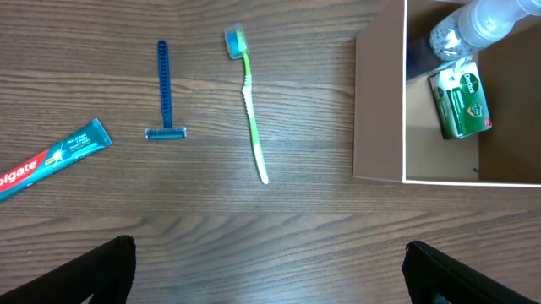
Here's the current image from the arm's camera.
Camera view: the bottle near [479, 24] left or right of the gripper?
I'm going with right.
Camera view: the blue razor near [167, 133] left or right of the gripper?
I'm going with left.
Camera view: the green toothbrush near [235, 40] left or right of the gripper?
I'm going with left.
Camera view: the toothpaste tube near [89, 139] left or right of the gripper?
I'm going with left.
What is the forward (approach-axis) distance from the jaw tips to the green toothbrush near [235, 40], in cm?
I'd say 27.4 cm.
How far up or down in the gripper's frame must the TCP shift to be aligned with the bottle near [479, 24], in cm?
The TCP, moving up or down in the gripper frame to center on the bottle near [479, 24], needs to go 6.9 cm up.
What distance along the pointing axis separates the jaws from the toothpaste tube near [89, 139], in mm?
Around 199 mm to go.
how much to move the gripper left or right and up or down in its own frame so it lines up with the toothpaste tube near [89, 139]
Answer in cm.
You'd move 19.6 cm to the left and 4.4 cm down.
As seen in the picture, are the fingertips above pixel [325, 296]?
Yes.
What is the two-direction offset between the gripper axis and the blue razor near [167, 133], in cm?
In gripper coordinates, pointing the fingers straight at the blue razor near [167, 133] calls for a shift of 11.5 cm to the left and 4.3 cm down.
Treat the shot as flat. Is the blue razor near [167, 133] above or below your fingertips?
The blue razor near [167, 133] appears above the fingertips in the shot.
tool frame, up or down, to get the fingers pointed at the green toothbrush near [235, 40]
You'd move up.
